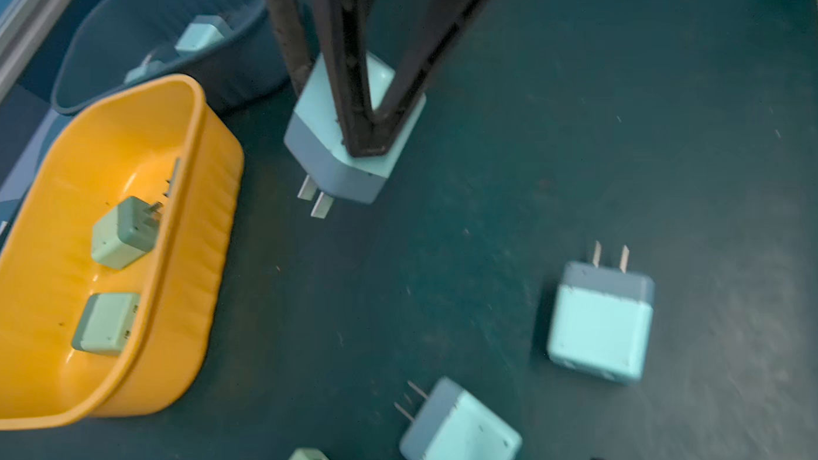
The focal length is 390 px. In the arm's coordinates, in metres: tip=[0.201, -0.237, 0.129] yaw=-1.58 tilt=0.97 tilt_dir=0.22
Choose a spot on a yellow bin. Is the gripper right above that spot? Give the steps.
Yellow bin: at (23, 381)
Going straight down, the gripper lands at: (487, 452)
Error right in the image ≈ -0.309 m
Error up in the image ≈ 0.040 m
Image right, in the arm's axes = (cos(yaw), sin(yaw)) = (cos(-1.58), sin(-1.58)) = (-0.009, -1.000)
Image up, in the arm's axes = (-sin(yaw), cos(yaw)) = (1.000, -0.009)
Move = error right × image right + error up × image up = -0.309 × (-0.009, -1.000) + 0.040 × (1.000, -0.009) = (0.043, 0.309) m
New position = tip + move = (0.201, -0.237) + (0.043, 0.309) = (0.244, 0.072) m
Distance to move = √(0.043² + 0.309²) = 0.312 m
Lined up (within 0.02 m)? 0.312 ≥ 0.02, so no
